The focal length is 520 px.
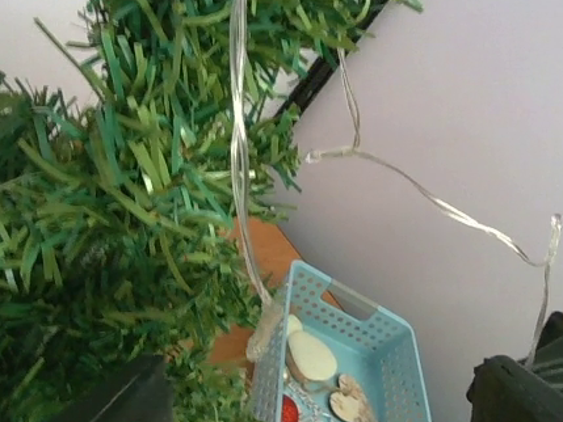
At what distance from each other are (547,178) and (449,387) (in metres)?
0.357

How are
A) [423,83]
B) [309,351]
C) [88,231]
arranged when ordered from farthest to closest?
[423,83], [309,351], [88,231]

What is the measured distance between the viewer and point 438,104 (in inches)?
30.89

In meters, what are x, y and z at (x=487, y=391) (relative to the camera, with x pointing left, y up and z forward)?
(-0.036, -0.032, 0.088)

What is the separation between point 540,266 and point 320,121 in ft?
1.433

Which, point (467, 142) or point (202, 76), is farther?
point (467, 142)

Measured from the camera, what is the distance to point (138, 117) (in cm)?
12.3

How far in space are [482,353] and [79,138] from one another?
0.764 m

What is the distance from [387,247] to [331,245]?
11.0 cm

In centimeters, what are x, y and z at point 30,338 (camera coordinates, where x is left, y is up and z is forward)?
(7.0, -3.6, 14.8)

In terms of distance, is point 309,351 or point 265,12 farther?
point 309,351

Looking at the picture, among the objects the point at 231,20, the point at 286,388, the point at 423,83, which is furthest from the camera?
the point at 423,83

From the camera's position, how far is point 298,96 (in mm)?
912

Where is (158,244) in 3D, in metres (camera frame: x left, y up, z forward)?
(0.033, -0.009, 0.143)

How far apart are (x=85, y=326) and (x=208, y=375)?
50mm

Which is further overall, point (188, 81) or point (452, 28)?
point (452, 28)

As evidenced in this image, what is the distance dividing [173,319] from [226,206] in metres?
0.035

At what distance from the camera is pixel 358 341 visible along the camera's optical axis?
745 millimetres

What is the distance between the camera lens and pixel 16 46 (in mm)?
544

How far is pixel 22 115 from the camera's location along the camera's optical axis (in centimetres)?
18.8

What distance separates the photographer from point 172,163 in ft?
0.437

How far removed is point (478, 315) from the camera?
0.766 m

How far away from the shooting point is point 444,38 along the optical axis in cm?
77.2
